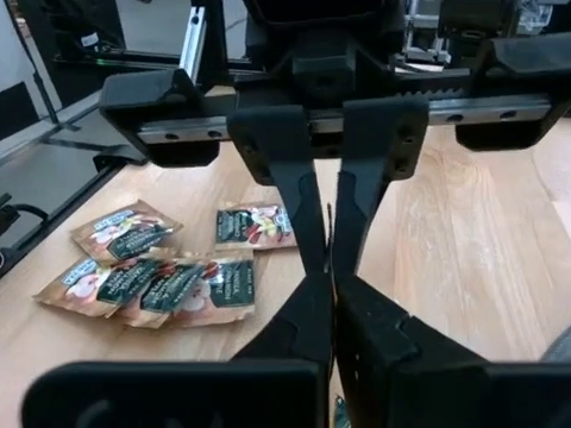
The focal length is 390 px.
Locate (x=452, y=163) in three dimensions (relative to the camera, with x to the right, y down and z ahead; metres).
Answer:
(0.175, -0.053, 0.401)

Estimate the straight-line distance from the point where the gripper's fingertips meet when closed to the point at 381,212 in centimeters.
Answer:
23.8

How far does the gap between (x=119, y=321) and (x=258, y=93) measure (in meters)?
0.171

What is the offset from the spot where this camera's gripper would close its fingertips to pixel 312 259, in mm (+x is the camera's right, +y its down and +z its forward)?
(-3, -3, 28)

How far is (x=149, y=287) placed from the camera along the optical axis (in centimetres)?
24.7

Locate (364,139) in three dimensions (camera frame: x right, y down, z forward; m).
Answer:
(0.028, -0.026, 0.136)

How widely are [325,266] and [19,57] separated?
2521 millimetres

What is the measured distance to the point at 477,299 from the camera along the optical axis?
259mm

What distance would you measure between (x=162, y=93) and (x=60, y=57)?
1.979 ft

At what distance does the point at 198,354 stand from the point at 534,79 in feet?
0.694

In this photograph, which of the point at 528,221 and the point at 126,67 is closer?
the point at 528,221

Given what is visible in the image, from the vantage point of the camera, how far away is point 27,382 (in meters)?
0.215

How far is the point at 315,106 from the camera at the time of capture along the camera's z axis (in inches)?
5.78

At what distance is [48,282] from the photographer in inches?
10.79

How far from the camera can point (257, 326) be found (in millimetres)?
243

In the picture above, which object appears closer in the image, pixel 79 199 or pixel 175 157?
pixel 175 157

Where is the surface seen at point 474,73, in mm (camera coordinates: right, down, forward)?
(70, -52, 142)

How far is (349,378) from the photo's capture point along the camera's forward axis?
84mm

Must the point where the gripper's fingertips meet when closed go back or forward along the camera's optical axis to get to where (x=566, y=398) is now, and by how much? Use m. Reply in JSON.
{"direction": "back", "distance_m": 0.073}

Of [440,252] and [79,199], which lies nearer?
[440,252]

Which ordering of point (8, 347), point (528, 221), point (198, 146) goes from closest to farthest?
1. point (198, 146)
2. point (8, 347)
3. point (528, 221)

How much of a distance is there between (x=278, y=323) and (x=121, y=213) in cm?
28.4

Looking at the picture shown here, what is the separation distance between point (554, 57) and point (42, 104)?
8.668 feet

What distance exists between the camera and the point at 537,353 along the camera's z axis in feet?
0.741

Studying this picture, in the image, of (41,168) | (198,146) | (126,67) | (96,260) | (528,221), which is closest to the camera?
(198,146)

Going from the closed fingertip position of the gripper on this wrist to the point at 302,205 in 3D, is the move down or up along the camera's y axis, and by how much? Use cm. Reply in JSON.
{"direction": "up", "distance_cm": 2.2}

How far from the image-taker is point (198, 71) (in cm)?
53.3
